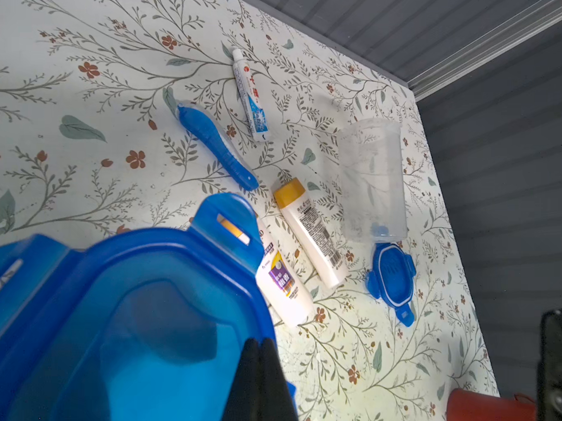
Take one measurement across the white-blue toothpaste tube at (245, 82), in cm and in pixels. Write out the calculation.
Real span ≈ 10.6 cm
Endpoints: (235, 47), (263, 141)
Span in pixels = √((263 - 235)² + (141 - 47)²) = 98 px
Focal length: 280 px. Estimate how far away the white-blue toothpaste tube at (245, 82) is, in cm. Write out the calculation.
Depth = focal length · real span / span in pixels = 280 · 10.6 / 98 = 30.3 cm
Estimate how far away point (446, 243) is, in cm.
52.6
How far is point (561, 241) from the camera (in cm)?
47.3
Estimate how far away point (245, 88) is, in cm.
31.6
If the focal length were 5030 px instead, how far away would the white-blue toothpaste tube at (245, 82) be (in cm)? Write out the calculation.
Depth = focal length · real span / span in pixels = 5030 · 10.6 / 98 = 544.1 cm
